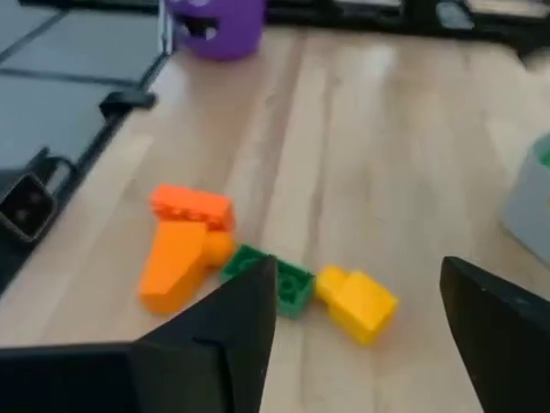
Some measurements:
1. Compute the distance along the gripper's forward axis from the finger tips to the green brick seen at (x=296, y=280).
approximately 14.2 cm
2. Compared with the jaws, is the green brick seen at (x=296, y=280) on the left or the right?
left
